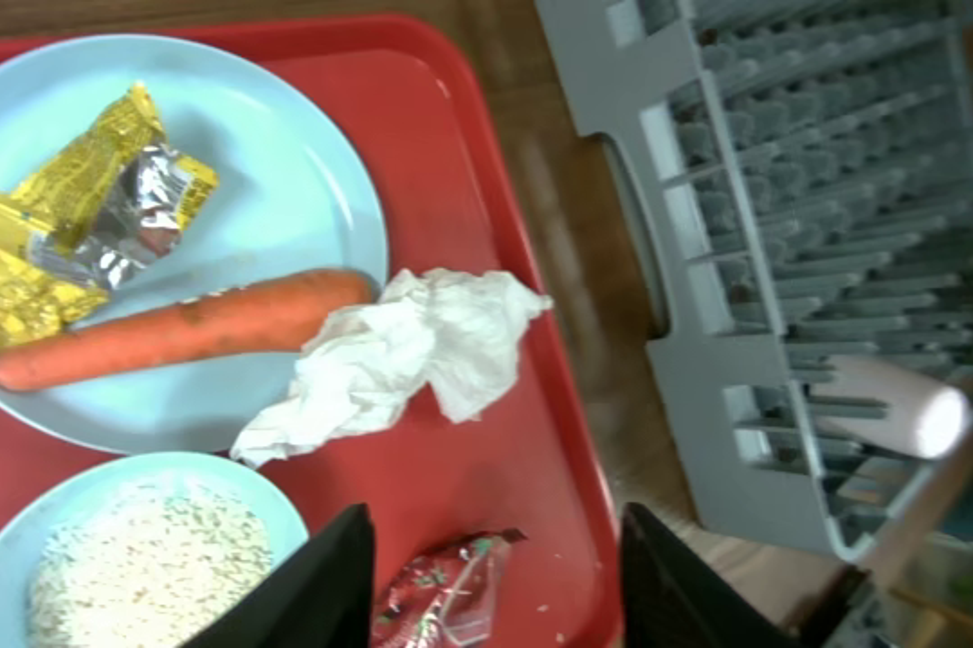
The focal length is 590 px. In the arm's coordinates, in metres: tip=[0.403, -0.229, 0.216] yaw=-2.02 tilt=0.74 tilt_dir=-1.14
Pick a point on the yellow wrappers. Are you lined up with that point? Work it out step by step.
Yellow wrappers: at (6, 285)
Going straight down, the gripper lands at: (288, 435)
Offset right in the picture ~ -0.104 m
Offset up in the picture ~ 0.060 m
Picture right, in the arm's axes = (cos(yaw), sin(yaw)) = (cos(-2.02), sin(-2.02)) = (-0.434, -0.901)
Picture up, in the arm's axes = (-sin(yaw), cos(yaw)) = (0.901, -0.434)
Move = offset right * picture right + offset up * picture up = -0.104 * (-0.434, -0.901) + 0.060 * (0.901, -0.434) = (0.099, 0.068) m
Target = tip + move = (0.403, -0.229) + (0.099, 0.068) = (0.502, -0.161) m
Distance to move = sqrt(0.099**2 + 0.068**2) = 0.120 m
Lined up (within 0.02 m)? 0.120 >= 0.02, so no
